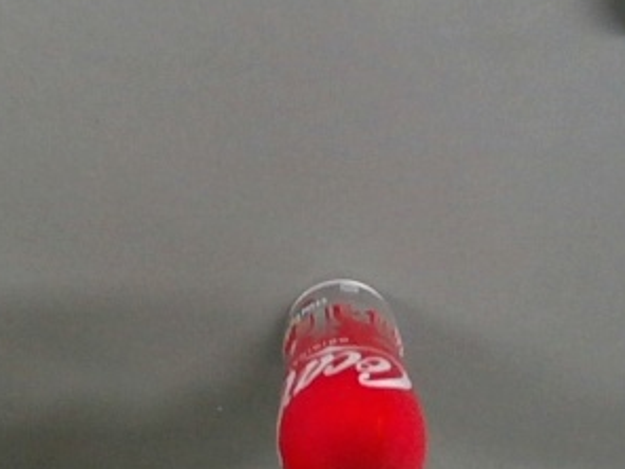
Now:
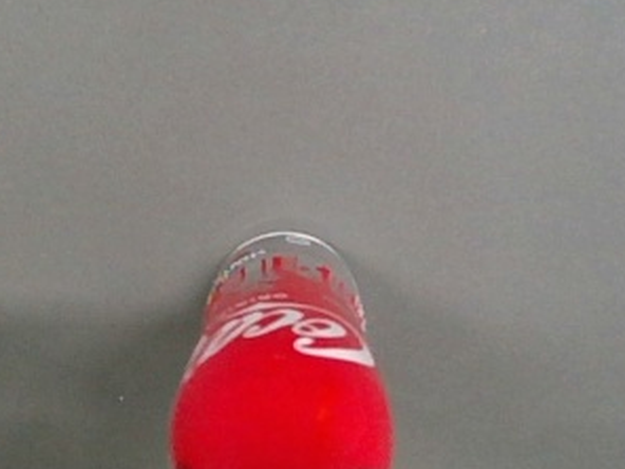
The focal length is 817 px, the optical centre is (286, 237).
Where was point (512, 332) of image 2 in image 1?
[516, 347]
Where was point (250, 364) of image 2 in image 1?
[330, 394]
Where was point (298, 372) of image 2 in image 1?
[363, 398]
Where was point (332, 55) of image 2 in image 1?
[369, 148]
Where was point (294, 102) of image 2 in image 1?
[342, 184]
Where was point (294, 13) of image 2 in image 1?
[339, 119]
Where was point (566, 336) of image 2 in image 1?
[560, 348]
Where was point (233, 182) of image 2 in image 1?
[299, 245]
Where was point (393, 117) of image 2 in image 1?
[417, 190]
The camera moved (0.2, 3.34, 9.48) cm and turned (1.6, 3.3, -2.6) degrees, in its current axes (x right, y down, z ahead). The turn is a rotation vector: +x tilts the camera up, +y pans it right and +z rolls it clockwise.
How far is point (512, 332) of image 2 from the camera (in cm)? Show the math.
Match in image 1: (516, 347)
Lens distortion: small
Without the rotation = (516, 347) rotated by (-1.6, -3.3, 2.6) degrees = (461, 378)
Shift in x = 461 - 512 = -51 px
Pixels from centre = 461 - 286 = 175 px
Depth = (focal length * move right - pixels from centre * move ahead) / shift = (817 * 0.2 - 175 * 9.48) / (-51) = (163.4 - 1659) / (-51) = -1495.6 / (-51) = 29.3 cm
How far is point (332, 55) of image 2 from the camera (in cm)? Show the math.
Match in image 1: (369, 148)
Lens distortion: small
Without the rotation = (369, 148) rotated by (-1.6, -3.3, 2.6) degrees = (325, 174)
Shift in y = 174 - 55 = 119 px
Pixels from centre = 174 - 237 = -63 px
Depth = (focal length * move down - pixels from centre * move ahead) / shift = (817 * 3.34 - (-63) * 9.48) / 119 = (2728.78 - (-597.24)) / 119 = 3326.02 / 119 = 27.9 cm
